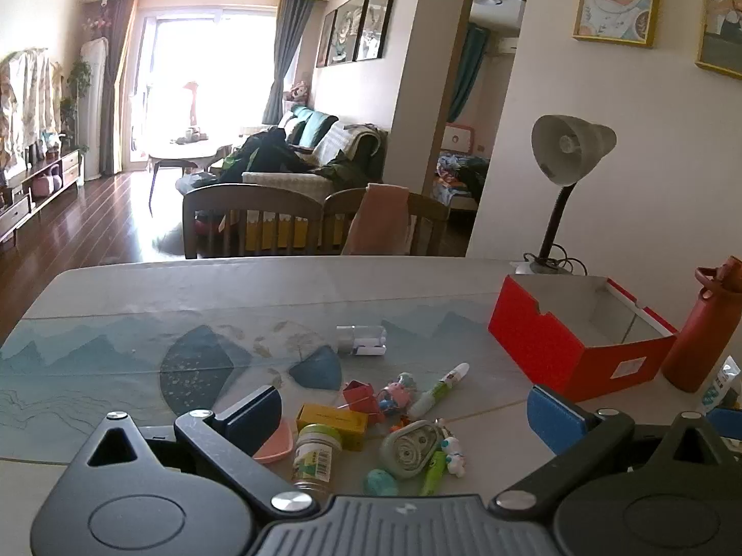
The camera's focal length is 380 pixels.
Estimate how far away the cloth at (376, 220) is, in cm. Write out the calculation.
True size ≈ 18.7 cm
Edges: (353, 218), (409, 224)
Size in pixels = √((409 - 353)² + (224 - 218)²) = 56 px
Distance = focal length × true size / size in pixels = 380 × 18.7 / 56 = 126.9 cm
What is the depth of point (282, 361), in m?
0.467
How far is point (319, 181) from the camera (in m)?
1.903
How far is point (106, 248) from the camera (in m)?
2.153
